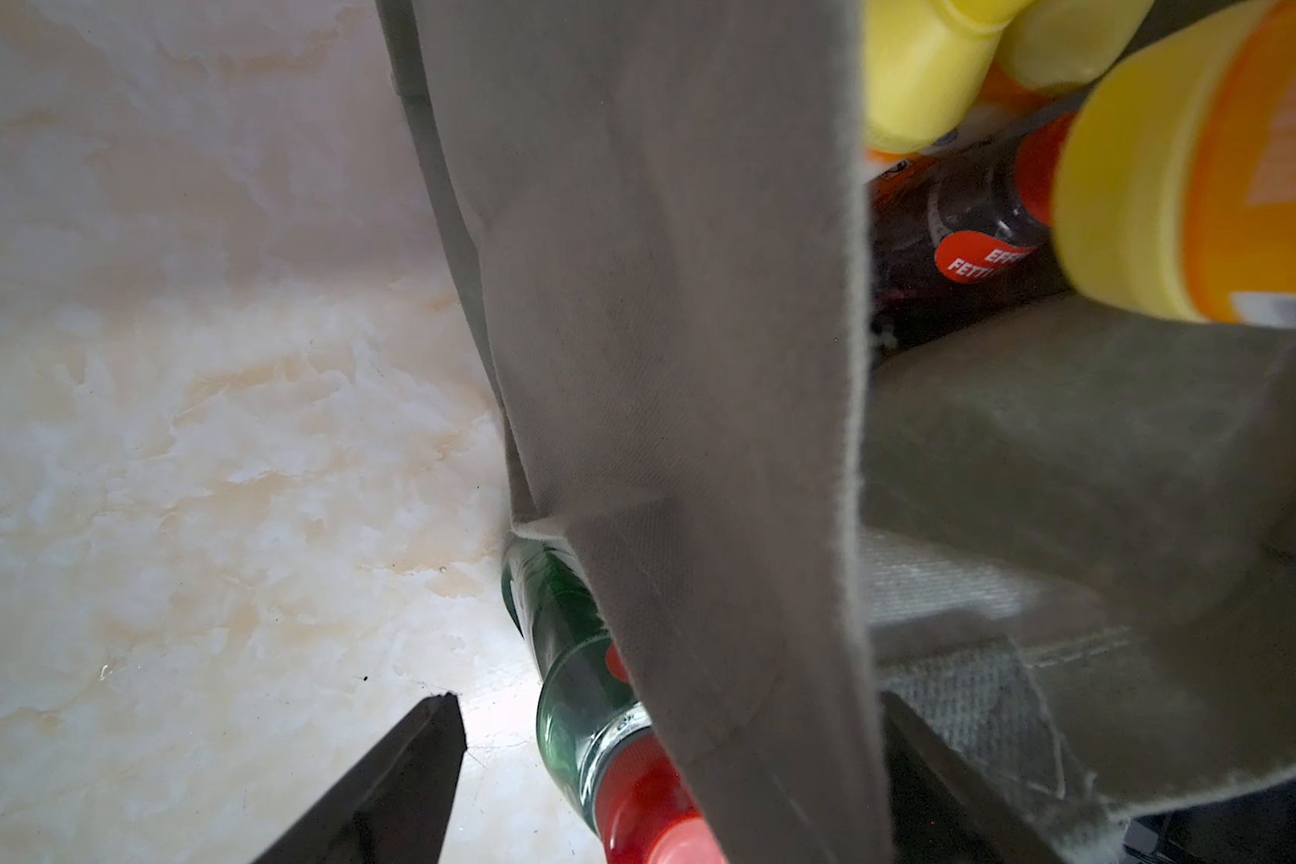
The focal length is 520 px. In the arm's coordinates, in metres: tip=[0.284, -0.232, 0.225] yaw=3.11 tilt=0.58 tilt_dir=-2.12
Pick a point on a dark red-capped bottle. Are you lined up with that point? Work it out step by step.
Dark red-capped bottle: pixel (588, 713)
Going straight down, the gripper lands at: (583, 611)
Error right in the picture ~ -0.002 m
Error up in the picture ~ -0.021 m
Picture right, in the arm's axes = (cos(yaw), sin(yaw)) = (cos(3.11), sin(3.11)) = (-1.000, 0.032)
Picture up, in the arm's axes = (-sin(yaw), cos(yaw)) = (-0.032, -1.000)
Move = error right * picture right + error up * picture up = -0.002 * (-1.000, 0.032) + (-0.021) * (-0.032, -1.000) = (0.003, 0.021) m
Goal = tip + move = (0.284, -0.232) + (0.003, 0.021) = (0.287, -0.211) m
Distance to move = sqrt(0.003**2 + 0.021**2) = 0.021 m
Lined up (within 0.02 m)? 0.021 >= 0.02, so no
